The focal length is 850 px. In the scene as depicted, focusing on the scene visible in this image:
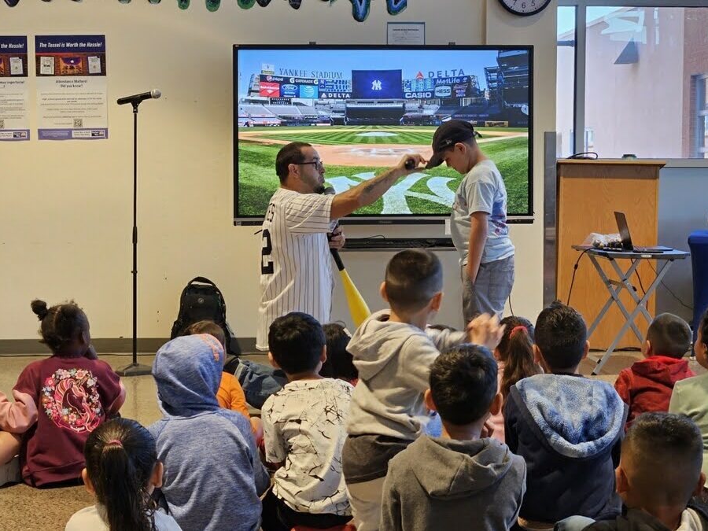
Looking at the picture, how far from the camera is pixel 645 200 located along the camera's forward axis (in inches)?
225

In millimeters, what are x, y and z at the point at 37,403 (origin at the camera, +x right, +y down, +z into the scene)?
(-1216, 532, 3270)

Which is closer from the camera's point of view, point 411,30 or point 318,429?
point 318,429

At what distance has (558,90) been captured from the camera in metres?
6.33

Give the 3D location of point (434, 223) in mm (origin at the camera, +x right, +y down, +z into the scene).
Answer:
(545, -287, 5725)

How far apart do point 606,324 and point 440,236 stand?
1.27 metres

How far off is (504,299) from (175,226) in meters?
2.89

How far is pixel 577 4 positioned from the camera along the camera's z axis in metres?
6.22

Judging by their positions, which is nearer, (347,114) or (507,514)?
(507,514)

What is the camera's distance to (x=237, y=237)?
5.83 meters

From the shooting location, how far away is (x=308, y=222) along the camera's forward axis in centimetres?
333

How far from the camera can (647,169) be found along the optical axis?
5.72 m

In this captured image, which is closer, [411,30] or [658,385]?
[658,385]

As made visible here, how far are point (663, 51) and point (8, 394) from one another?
5.12 meters

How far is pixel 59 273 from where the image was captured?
19.2 feet

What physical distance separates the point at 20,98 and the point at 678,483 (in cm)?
533

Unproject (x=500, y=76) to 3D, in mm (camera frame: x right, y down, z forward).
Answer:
(962, -1238, 5548)

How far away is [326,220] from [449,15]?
2.95m

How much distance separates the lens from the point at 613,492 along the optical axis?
2.29 m

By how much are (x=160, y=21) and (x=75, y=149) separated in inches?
40.9

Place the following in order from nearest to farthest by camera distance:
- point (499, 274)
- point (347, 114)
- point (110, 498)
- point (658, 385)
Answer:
point (110, 498) < point (658, 385) < point (499, 274) < point (347, 114)

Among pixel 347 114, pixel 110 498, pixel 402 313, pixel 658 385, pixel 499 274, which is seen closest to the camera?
pixel 110 498

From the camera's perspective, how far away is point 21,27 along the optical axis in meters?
5.71
